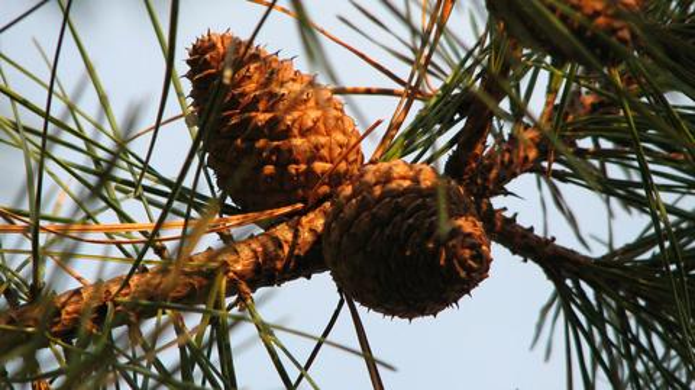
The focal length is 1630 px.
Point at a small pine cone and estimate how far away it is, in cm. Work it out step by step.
Location: (270, 126)
Opposite edges: (196, 41), (329, 192)
Apparent size = √((329 − 196)² + (192 − 41)²) = 201 px
Physical size ≈ 7.9 cm
Distance from the camera = focal length × physical size ÷ apparent size = 1630 × 7.9 ÷ 201 = 64.1 cm
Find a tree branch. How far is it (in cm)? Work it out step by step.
Location: (529, 242)
Opposite edges: (479, 213), (585, 266)
Apparent size = √((585 − 479)² + (266 − 213)²) = 119 px
Physical size ≈ 4.9 cm
Distance from the camera = focal length × physical size ÷ apparent size = 1630 × 4.9 ÷ 119 = 67.1 cm
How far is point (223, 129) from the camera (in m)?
0.637
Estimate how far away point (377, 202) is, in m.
0.605
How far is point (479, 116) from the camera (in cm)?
61.5
